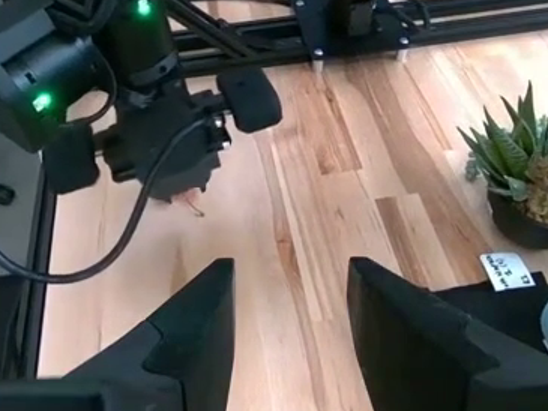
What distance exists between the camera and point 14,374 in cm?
38.3

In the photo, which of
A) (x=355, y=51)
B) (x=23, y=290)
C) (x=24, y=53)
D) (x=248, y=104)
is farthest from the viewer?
(x=355, y=51)

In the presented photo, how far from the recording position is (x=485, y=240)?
45.5cm

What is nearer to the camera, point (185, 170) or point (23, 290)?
point (185, 170)

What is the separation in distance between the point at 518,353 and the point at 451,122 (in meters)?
0.519

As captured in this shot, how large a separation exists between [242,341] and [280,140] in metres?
0.227

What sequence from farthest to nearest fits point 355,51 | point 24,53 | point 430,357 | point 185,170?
point 355,51 > point 185,170 > point 24,53 > point 430,357

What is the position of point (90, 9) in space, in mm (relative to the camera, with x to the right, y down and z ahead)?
(-96, -103, 247)

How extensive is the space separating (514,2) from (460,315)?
721 mm

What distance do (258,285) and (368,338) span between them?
34.1 centimetres

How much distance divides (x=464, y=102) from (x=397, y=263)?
0.234 metres

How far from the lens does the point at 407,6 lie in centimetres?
63.8

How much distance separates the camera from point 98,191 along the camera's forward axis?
1.615 ft

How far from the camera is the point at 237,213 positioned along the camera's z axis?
18.71 inches

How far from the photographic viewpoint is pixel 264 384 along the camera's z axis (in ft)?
1.247

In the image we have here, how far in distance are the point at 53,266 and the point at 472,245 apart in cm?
38.5

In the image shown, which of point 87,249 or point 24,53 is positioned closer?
point 24,53

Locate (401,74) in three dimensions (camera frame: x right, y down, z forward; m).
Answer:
(0.154, -0.160, 0.594)

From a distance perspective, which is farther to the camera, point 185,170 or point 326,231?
point 326,231

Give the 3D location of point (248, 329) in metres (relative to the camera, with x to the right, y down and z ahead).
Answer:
(-0.022, 0.102, 0.406)

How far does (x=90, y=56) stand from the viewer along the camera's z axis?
265 mm

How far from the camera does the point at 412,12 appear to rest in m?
0.634

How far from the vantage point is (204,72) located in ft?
1.948
